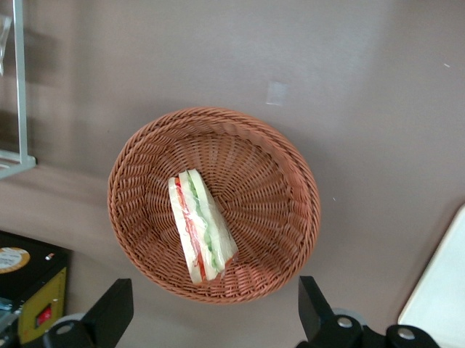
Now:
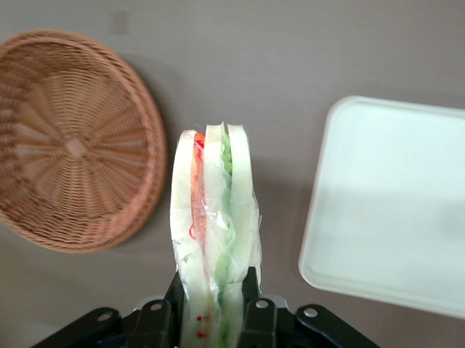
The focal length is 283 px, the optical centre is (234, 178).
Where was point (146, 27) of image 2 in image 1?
[303, 104]
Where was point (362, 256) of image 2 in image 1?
[454, 318]
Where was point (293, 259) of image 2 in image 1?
[391, 313]
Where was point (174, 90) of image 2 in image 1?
[319, 166]
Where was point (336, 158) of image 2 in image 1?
[454, 241]
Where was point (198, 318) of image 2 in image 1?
out of view
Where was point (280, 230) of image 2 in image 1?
[386, 290]
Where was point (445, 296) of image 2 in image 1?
out of view
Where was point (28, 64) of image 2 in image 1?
[183, 130]
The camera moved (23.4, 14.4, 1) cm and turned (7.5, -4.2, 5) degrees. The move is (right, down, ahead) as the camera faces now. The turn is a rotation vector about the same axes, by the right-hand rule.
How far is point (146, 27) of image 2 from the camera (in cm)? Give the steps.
Same point in image 1: (303, 104)
Lens distortion: small
With the camera's turn undone = (303, 104) rotated by (-7.5, 4.2, -5) degrees = (318, 135)
Shift in x = 318 - 146 = 172 px
Pixels from centre = 318 - 234 = 84 px
Depth = (focal length * move right - pixels from centre * move ahead) / shift = (283 * 23.4 - 84 * 1) / 172 = (6622.2 - 84) / 172 = 6538.2 / 172 = 38.0 cm
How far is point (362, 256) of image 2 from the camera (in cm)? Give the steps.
Same point in image 1: (454, 318)
Lens distortion: small
With the camera's turn undone = (454, 318) rotated by (-7.5, 4.2, -5) degrees = (524, 355)
Shift in x = 524 - 362 = 162 px
Pixels from centre = 524 - 234 = 290 px
Depth = (focal length * move right - pixels from centre * move ahead) / shift = (283 * 23.4 - 290 * 1) / 162 = (6622.2 - 290) / 162 = 6332.2 / 162 = 39.1 cm
